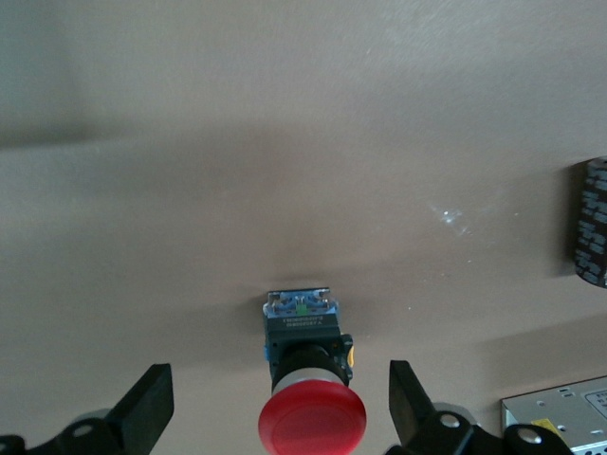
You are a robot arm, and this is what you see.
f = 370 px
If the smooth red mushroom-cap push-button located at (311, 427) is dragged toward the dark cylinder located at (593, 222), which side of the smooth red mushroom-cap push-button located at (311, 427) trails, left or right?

Left.

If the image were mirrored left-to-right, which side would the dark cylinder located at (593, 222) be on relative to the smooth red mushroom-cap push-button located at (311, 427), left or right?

Left.

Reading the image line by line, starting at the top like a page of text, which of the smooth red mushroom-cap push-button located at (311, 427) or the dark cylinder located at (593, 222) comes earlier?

The dark cylinder.

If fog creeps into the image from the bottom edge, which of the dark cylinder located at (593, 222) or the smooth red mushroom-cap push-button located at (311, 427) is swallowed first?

The smooth red mushroom-cap push-button.

